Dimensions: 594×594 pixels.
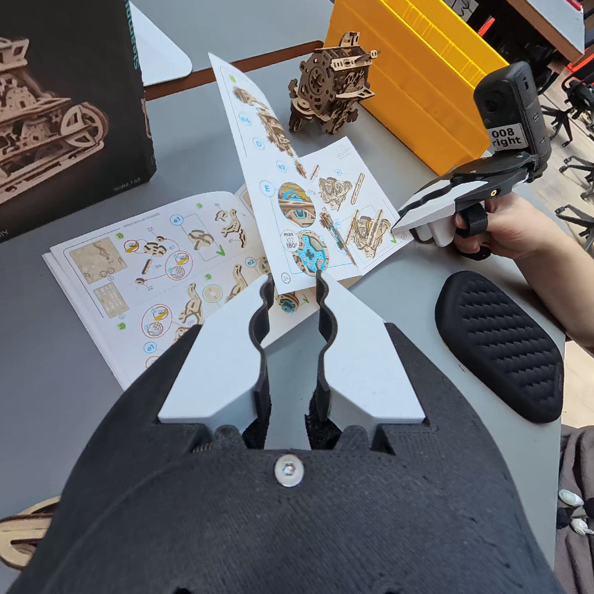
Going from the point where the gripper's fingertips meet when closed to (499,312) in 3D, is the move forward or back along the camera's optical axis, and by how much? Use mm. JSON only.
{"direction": "forward", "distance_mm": 150}

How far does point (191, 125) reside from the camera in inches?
10.23

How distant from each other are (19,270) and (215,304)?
0.409 feet

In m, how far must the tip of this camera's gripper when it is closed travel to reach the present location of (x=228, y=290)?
0.070

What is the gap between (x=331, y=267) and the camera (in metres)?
0.169

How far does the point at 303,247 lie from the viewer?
157mm

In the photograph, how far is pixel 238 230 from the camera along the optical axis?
0.218m

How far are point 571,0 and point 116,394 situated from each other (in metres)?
3.755

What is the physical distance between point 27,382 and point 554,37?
1.787m

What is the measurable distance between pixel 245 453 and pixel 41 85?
19.0 cm

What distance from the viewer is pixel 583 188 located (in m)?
2.922

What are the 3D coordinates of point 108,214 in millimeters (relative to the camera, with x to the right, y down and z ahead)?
(-149, -65, 197)

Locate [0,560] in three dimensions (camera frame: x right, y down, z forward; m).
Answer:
(-0.128, 0.114, 0.107)

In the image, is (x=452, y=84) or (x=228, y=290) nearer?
(x=228, y=290)

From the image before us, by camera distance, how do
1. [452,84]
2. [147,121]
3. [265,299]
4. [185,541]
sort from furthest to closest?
[452,84] → [147,121] → [265,299] → [185,541]

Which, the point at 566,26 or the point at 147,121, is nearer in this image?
the point at 147,121

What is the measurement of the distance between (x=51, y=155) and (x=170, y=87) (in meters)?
0.188

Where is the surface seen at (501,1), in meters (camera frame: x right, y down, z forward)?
(0.839, -1.213, 1.023)

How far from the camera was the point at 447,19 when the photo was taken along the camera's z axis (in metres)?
0.412

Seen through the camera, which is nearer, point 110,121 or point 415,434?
point 415,434

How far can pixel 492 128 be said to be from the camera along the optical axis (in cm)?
27.9

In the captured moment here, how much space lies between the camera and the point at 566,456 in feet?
0.984

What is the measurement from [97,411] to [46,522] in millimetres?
51

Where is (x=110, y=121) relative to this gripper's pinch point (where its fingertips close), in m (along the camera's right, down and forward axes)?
(-0.117, -0.097, 0.005)

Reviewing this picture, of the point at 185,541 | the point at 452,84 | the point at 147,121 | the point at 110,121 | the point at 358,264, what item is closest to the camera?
the point at 185,541

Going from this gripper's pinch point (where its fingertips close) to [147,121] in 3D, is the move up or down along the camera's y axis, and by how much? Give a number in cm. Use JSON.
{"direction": "up", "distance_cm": 11.2}

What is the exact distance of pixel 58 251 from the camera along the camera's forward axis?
0.172 m
